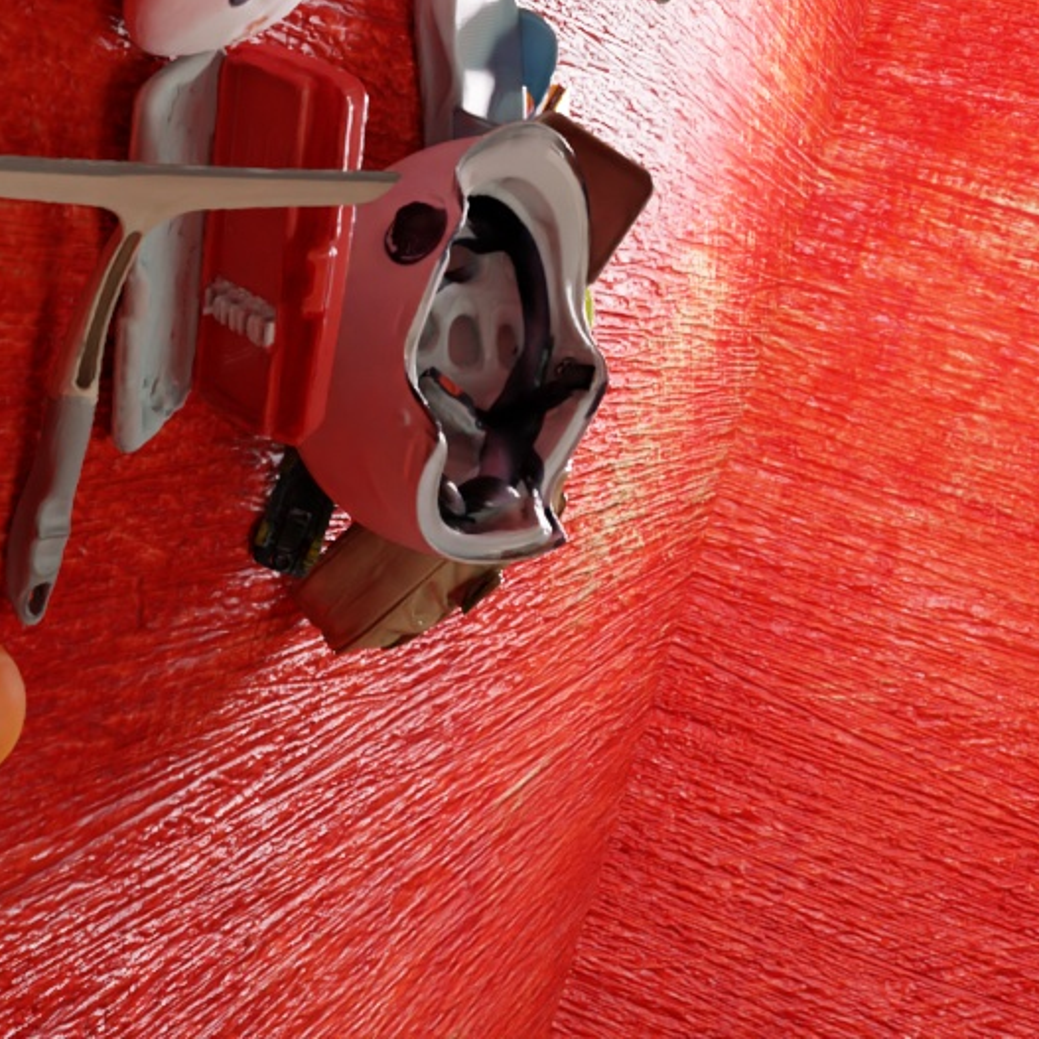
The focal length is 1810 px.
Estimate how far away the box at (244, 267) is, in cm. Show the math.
Endpoints: (285, 48), (249, 430)
Actual size ≈ 18.3 cm
Apparent size = √((285 − 249)² + (430 − 48)²) = 384 px
Depth = focal length × actual size / apparent size = 1810 × 18.3 / 384 = 86.3 cm
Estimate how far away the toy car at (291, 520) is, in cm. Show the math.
Endpoints: (301, 457), (254, 561)
Actual size ≈ 7.0 cm
Apparent size = √((301 − 254)² + (561 − 457)²) = 114 px
Depth = focal length × actual size / apparent size = 1810 × 7.0 / 114 = 111.1 cm
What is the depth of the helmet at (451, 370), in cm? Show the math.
Endpoints: (524, 119), (418, 552)
Actual size ≈ 26.3 cm
Apparent size = √((524 − 418)² + (552 − 119)²) = 446 px
Depth = focal length × actual size / apparent size = 1810 × 26.3 / 446 = 106.7 cm
